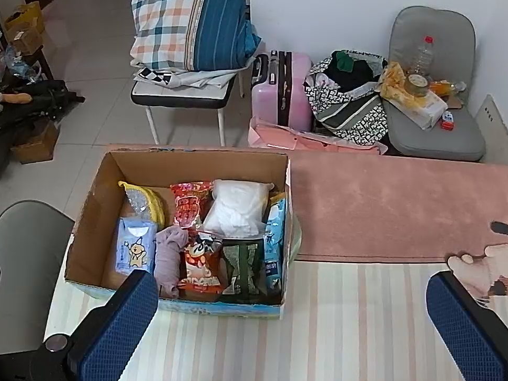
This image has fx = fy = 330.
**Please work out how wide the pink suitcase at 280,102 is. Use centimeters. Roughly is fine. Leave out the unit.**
19

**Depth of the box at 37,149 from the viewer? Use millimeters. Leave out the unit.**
1463

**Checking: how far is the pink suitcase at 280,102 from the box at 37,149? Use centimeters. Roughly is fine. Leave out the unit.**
147

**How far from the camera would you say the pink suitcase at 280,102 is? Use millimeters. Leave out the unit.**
1171

